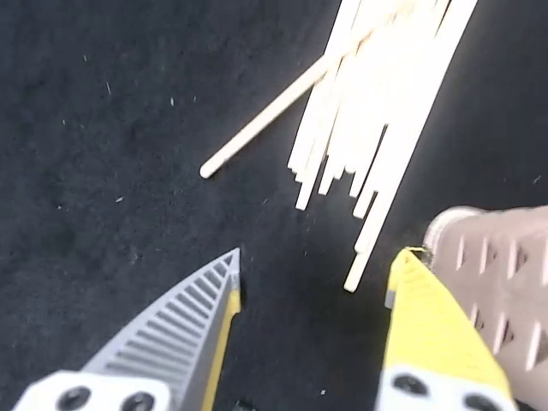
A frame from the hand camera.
depth difference (the spot at pixel x=230, y=85 farther than the spot at pixel x=534, y=347) = 2.9 inches.
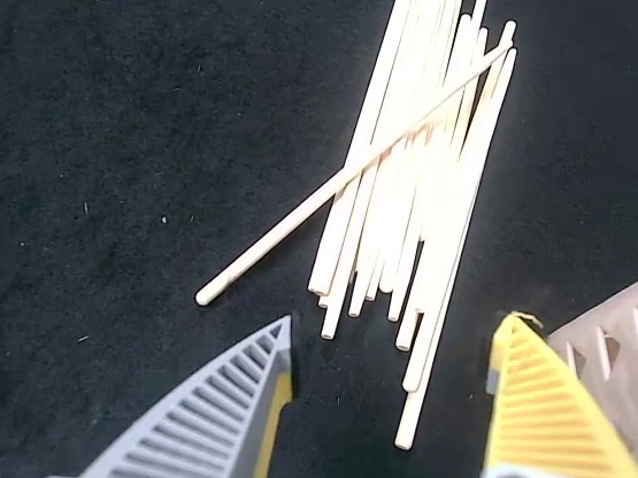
depth difference (the spot at pixel x=628, y=160 farther than the spot at pixel x=473, y=344) = 2.4 inches.
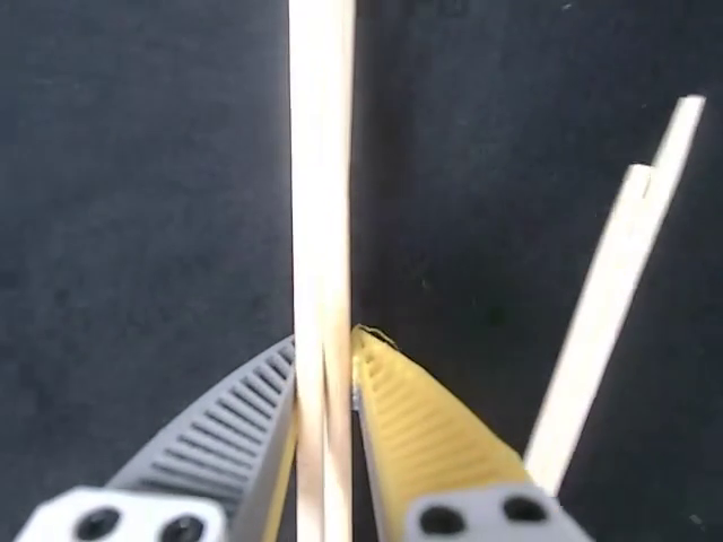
depth difference (the spot at pixel x=255, y=324 farther than the spot at pixel x=156, y=29) = 0.8 inches.
